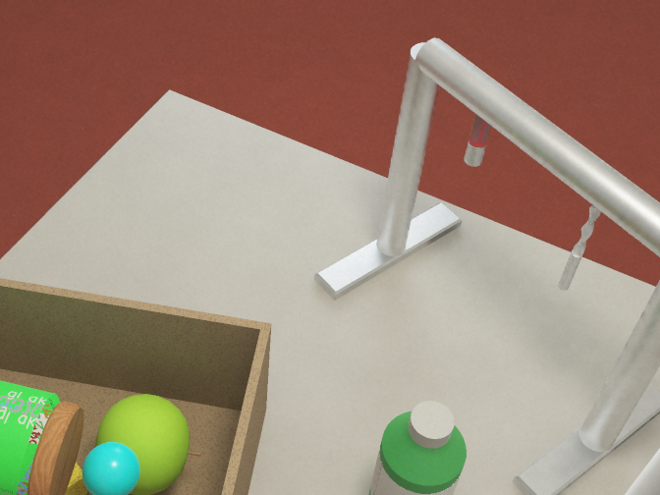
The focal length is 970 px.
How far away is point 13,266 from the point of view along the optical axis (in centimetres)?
87.9

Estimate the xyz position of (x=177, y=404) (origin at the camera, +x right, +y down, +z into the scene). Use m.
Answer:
(-0.126, 0.129, 0.795)

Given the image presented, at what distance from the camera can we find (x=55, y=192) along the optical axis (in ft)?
5.797

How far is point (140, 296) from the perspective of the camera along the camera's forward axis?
2.851 ft

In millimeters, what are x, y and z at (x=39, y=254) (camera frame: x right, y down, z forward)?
(-270, 7, 891)

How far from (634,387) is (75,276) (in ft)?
1.603

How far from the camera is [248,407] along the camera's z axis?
664 mm

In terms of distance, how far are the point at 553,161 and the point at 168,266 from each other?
1.254 ft

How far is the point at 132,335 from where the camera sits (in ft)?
2.421

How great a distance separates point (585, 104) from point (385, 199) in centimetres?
130.7

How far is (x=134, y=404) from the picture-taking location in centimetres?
71.0

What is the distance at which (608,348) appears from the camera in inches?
34.42

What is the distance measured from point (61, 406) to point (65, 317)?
0.093 metres

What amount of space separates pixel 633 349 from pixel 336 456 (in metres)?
0.245

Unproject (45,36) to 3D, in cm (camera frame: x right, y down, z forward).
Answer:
(-61.2, -45.4, 206.4)

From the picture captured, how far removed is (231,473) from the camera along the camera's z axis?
2.067 ft

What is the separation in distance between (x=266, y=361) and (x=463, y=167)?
1.236 meters

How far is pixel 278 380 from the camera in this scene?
822 mm
